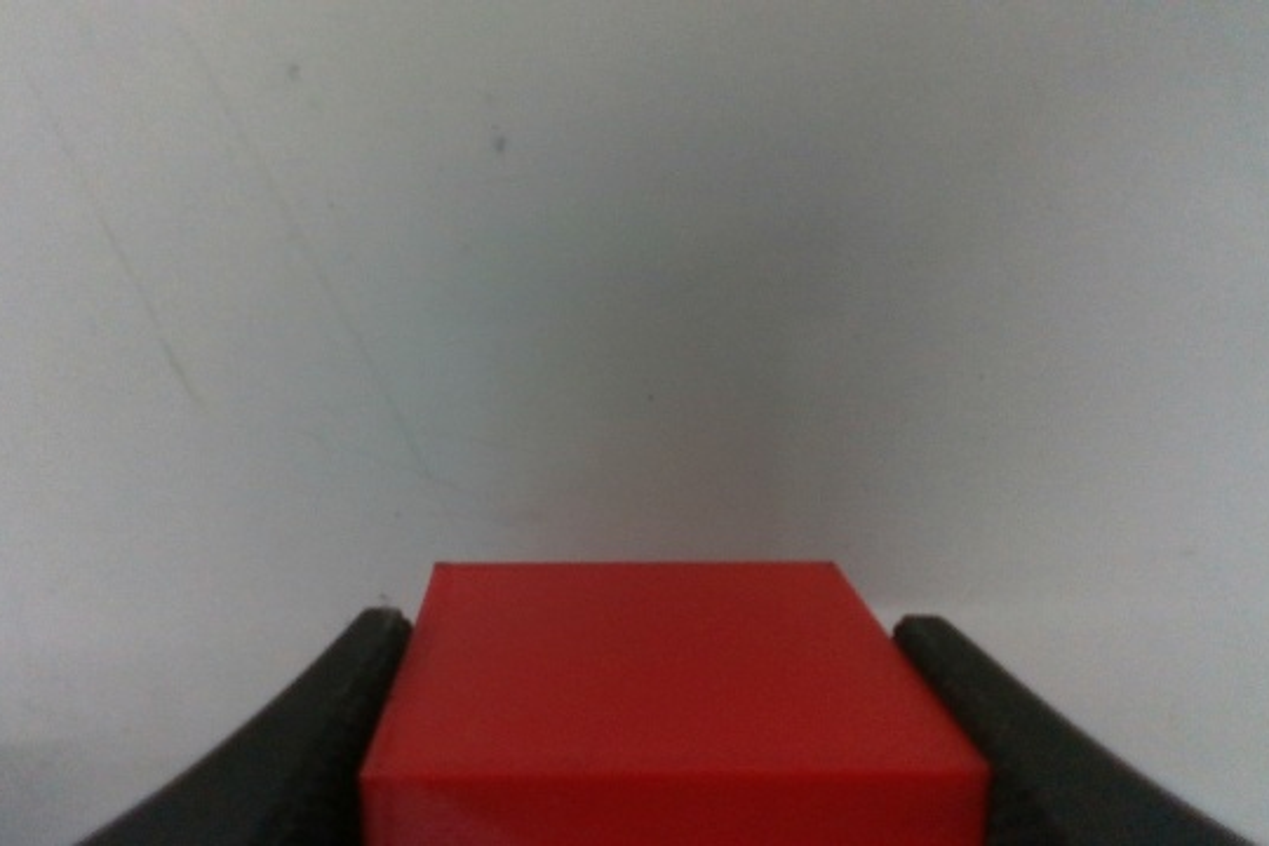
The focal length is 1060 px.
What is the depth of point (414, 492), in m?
0.15
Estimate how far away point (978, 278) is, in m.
0.15
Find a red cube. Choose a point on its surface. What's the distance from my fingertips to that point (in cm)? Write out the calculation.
Where the fingertips would meet: at (635, 715), depth ≈ 11.9 cm
Red cube: at (640, 703), depth ≈ 9.5 cm
Forward = object depth − fingertip depth = 9.5 − 11.9 = -2.4 cm
Right of the fingertips ≈ -0.1 cm
Down from the fingertips ≈ -0.8 cm
Distance = √(forward² + right² + down²) = √((-2.4)² + (-0.1)² + (-0.8)²) = 2.5 cm
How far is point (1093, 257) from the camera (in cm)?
14.6
